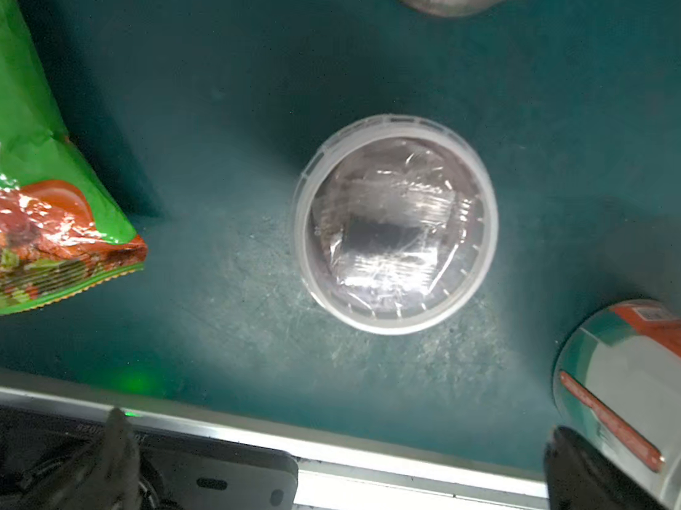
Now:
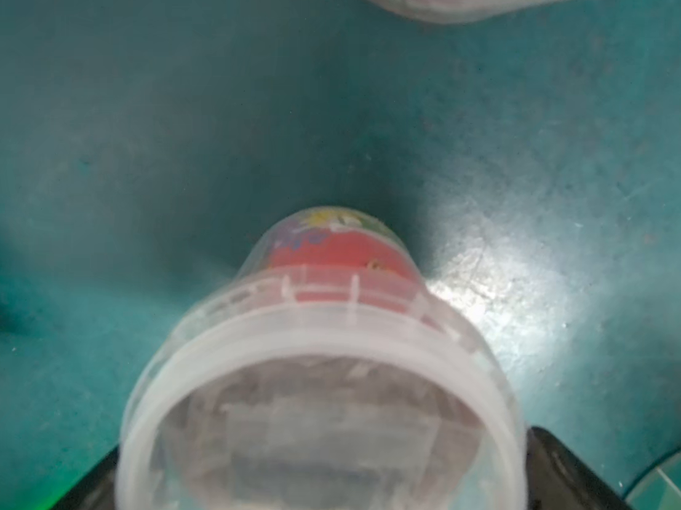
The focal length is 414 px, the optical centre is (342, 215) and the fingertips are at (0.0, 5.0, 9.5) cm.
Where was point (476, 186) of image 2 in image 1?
[461, 119]
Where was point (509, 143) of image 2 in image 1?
[481, 92]
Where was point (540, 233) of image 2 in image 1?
[499, 152]
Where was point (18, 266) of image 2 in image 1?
[161, 170]
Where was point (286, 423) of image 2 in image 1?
[377, 192]
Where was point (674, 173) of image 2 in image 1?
[578, 115]
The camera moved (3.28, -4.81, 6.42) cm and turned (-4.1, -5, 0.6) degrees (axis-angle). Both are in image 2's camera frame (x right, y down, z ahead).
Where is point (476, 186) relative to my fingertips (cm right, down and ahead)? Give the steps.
Same point in image 1: (461, 119)
Lens distortion: small
Corrected for the turn = (461, 119) rotated by (4.1, 5, -0.6) degrees = (503, 82)
Shift in y = 82 − 186 = -104 px
Pixels from centre = 82 − 215 = -133 px
Depth = (focal length × move down − pixels from centre × move ahead) ÷ shift = (414 × (-4.81) − (-133) × 6.42) ÷ (-104) = (-1991.34 − (-853.86)) ÷ (-104) = -1137.48 ÷ (-104) = 10.9 cm
Right of the camera = (x − centre x) × depth ÷ focal length = (476 − 342) × 10.9 ÷ 414 = 3.5 cm
Down from the camera = (y − centre y) × depth ÷ focal length = (186 − 215) × 10.9 ÷ 414 = -0.8 cm
Offset = (right, down, depth) − fingertips = (3.5, -0.8, 10.9) − (0.0, 5.0, 9.5) = (3.5, -5.8, 1.4) cm
Between the fingers? no
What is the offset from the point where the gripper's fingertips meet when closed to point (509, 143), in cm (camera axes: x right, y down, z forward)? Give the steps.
Same point in image 1: (481, 92)
Lens distortion: small, but non-square pixels can throw off triangulation
Depth by eye ≈ 11.5 cm
Right of the camera = (x − centre x) × depth ÷ focal length = (509 − 342) × 11.5 ÷ 414 = 4.6 cm
Down from the camera = (y − centre y) × depth ÷ focal length = (143 − 215) × 11.5 ÷ 414 = -2.0 cm
Offset = (right, down, depth) − fingertips = (4.6, -2.0, 11.5) − (0.0, 5.0, 9.5) = (4.6, -7.0, 2.0) cm
Between the fingers? no
